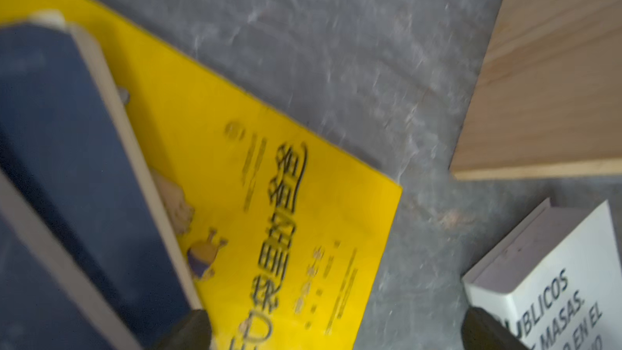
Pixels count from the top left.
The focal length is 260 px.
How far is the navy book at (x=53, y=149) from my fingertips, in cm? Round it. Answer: 11 cm
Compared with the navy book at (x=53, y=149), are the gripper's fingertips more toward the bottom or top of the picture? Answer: bottom
